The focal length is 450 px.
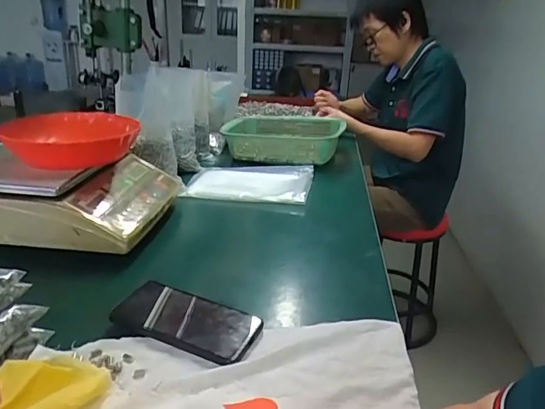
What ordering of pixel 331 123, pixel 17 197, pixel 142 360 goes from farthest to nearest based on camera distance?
pixel 331 123, pixel 17 197, pixel 142 360

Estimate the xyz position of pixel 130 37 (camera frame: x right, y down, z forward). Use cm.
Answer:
(-44.1, -51.6, 140.8)

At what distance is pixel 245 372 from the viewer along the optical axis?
0.45 metres

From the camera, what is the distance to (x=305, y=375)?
1.477 feet

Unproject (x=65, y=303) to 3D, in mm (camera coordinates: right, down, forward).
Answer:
(-298, 142, 655)

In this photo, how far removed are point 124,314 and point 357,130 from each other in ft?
2.86

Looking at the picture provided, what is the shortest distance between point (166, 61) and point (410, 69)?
0.98 m

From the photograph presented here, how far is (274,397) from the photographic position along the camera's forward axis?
422mm

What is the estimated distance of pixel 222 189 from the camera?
896mm

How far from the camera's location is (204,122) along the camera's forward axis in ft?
3.74

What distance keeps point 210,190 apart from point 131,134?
22.9cm

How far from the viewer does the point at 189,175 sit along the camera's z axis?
1028mm

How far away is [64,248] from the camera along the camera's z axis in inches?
25.58

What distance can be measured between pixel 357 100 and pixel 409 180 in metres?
0.31

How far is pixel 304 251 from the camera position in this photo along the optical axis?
699mm

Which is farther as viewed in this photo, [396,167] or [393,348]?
[396,167]

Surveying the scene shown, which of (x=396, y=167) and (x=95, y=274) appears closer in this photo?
(x=95, y=274)

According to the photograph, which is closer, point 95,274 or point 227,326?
point 227,326

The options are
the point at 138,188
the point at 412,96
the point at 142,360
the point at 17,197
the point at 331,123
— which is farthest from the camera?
the point at 412,96

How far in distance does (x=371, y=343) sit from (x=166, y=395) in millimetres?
220

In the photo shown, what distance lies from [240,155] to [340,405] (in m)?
0.80

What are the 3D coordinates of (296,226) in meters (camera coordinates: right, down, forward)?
(0.042, 0.038, 0.802)

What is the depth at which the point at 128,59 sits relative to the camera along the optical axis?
4.785 ft
